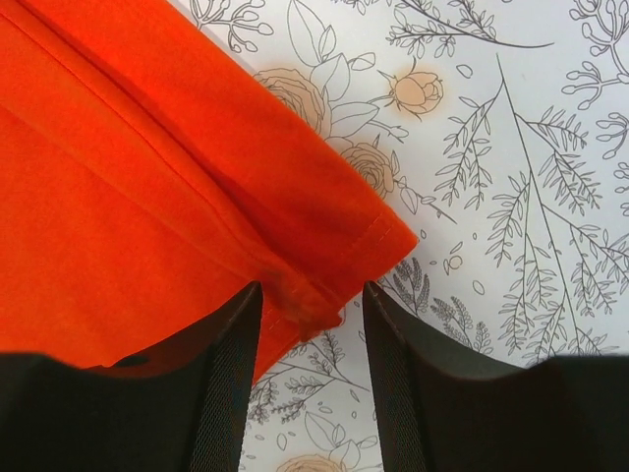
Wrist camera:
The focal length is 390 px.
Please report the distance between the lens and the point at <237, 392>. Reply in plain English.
From the lens, the point at <237, 392> is about 101 mm away.
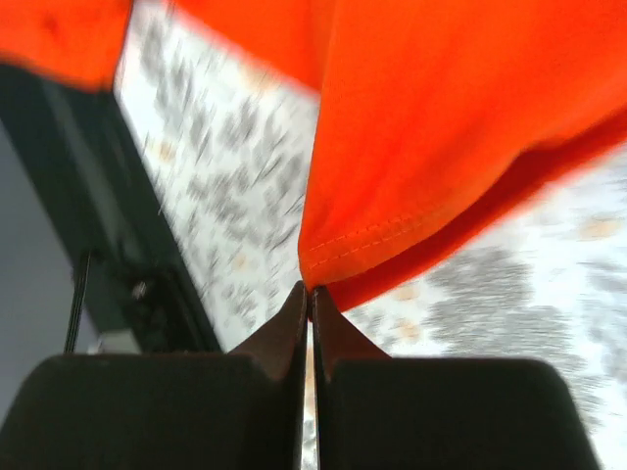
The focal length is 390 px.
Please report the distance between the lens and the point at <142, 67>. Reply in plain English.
From the lens, the point at <142, 67> is about 268 mm away.
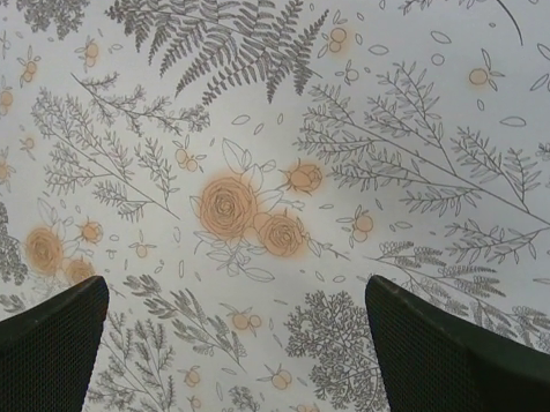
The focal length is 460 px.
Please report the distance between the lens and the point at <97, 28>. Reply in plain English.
From the lens, the point at <97, 28> is about 320 mm away.
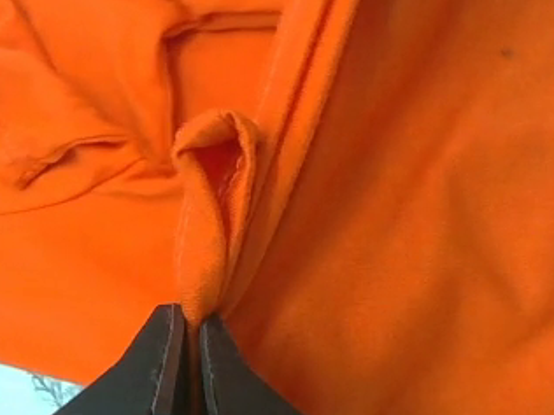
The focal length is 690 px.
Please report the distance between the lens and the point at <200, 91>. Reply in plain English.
From the lens, the point at <200, 91> is about 230 mm away.
